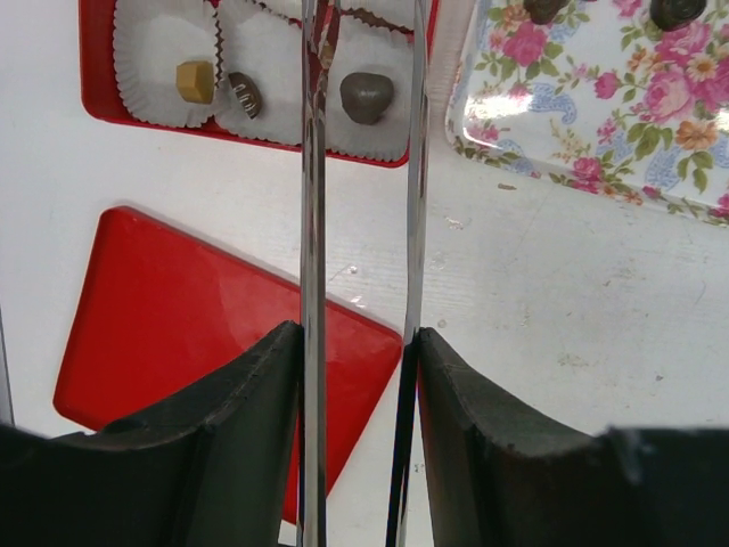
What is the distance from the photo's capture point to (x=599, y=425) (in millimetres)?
377

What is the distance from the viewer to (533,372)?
0.372 metres

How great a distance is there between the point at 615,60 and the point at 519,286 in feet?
0.517

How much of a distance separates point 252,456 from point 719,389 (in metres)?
0.394

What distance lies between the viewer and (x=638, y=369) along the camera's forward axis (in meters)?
0.361

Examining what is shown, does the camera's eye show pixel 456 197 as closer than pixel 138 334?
Yes

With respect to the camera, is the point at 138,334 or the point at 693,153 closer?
the point at 693,153

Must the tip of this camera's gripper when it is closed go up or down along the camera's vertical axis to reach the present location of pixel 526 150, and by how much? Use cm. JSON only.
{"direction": "up", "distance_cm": 10.0}

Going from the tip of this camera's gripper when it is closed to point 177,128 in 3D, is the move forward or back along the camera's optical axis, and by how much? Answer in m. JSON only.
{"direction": "forward", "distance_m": 0.158}

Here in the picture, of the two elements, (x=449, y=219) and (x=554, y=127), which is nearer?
(x=554, y=127)

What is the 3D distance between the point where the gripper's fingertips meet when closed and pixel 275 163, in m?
0.235

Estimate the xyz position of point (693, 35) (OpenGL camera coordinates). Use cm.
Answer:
(20.0, 14.4, -29.4)

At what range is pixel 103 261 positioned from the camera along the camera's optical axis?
1.284 ft

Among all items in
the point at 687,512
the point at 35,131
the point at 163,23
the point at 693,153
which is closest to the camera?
the point at 687,512

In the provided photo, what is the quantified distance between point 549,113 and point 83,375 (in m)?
0.423

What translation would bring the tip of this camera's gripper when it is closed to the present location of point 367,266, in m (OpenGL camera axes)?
(0.004, 0.024, -0.218)

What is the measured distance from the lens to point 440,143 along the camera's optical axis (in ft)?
1.102

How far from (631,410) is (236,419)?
1.236 ft

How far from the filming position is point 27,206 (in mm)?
389

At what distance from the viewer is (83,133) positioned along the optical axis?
367 millimetres

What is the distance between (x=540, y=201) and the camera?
33.7cm

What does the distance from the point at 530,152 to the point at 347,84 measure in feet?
0.418

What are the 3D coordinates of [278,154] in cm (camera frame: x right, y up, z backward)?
(-6.1, 8.4, -35.2)

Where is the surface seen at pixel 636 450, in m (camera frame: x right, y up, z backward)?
(0.018, -0.012, -0.031)

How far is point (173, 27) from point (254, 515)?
1.110 ft

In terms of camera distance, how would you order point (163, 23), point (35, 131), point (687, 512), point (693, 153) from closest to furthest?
point (687, 512)
point (693, 153)
point (163, 23)
point (35, 131)

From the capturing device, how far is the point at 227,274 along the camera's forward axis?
0.380 meters
